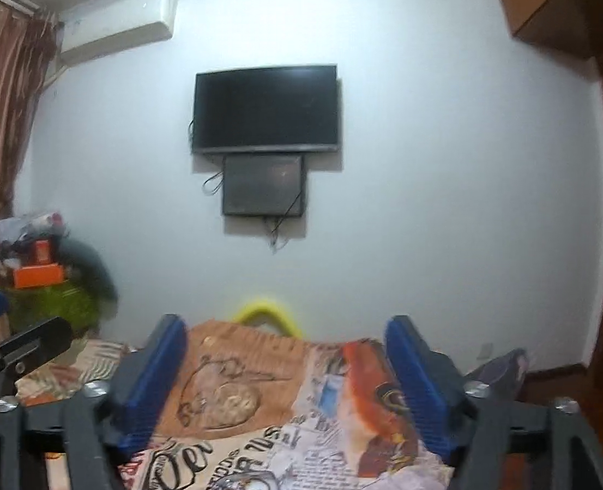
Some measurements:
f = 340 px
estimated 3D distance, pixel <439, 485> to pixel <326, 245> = 1.28 m
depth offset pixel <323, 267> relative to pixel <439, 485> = 1.23 m
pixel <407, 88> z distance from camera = 1.51 m
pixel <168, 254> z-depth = 1.70 m
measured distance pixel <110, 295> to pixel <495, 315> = 2.16 m
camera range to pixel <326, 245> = 1.63 m
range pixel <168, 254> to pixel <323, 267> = 0.82 m
